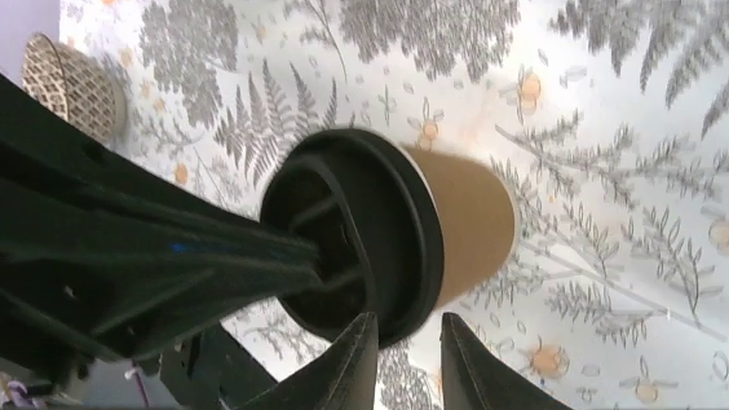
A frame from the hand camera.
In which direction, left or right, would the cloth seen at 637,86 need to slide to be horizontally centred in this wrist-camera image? left
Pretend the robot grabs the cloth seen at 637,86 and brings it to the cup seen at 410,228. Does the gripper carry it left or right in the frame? left
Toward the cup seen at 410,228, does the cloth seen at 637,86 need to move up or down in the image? down
